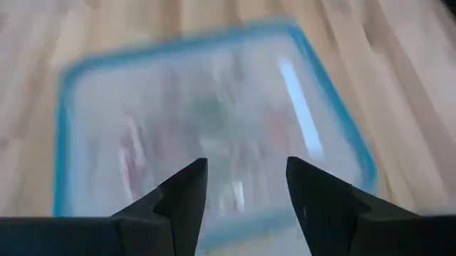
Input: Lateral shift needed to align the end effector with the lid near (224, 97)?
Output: left: 1.4 centimeters
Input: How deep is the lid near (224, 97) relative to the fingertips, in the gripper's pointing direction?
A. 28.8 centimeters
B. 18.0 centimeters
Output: B
